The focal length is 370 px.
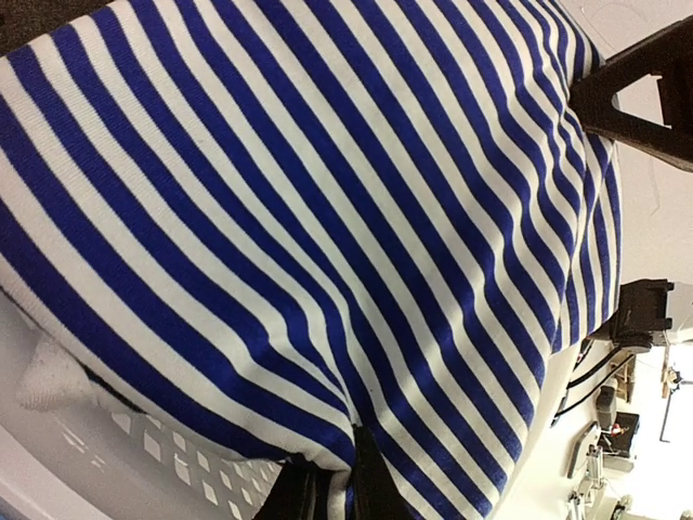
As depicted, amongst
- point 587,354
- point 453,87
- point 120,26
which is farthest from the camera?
point 587,354

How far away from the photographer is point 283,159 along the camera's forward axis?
0.094m

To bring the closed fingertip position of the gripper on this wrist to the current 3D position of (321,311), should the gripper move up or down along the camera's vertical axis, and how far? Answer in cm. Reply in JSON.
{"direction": "up", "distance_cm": 3.7}

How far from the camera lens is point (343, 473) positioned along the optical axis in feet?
0.245

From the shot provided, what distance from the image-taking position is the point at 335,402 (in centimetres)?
8.9

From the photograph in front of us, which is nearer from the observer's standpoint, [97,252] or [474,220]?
[97,252]

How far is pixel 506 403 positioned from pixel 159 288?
0.110 metres

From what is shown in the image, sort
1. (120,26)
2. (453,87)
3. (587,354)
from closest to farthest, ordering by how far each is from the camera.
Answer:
1. (120,26)
2. (453,87)
3. (587,354)

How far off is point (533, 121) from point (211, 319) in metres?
0.119

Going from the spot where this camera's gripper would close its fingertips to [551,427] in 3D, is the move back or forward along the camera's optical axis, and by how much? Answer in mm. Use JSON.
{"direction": "forward", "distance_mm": 338}

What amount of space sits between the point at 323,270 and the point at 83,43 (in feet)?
0.292

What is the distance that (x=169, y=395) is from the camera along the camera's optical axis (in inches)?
3.35

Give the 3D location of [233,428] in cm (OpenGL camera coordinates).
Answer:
(-2.7, -4.6, -8.8)

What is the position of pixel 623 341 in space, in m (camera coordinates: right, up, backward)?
(0.345, -0.106, -0.342)

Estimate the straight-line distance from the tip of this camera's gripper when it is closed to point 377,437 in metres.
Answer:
0.017

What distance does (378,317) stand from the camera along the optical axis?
0.107m

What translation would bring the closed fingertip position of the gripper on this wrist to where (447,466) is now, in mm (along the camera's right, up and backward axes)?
(36, -16, -9)

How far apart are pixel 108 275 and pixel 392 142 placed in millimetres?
83

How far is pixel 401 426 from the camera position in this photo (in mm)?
104

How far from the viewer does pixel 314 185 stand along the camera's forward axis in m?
0.098

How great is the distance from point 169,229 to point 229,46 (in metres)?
0.050

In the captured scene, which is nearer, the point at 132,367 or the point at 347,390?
the point at 132,367

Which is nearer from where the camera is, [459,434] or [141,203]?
[141,203]

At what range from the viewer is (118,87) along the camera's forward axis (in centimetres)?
7.3

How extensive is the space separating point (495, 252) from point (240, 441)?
9.4 cm

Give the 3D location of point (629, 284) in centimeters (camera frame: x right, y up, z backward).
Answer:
(37.0, -3.9, -36.1)

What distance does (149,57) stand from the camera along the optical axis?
75 mm
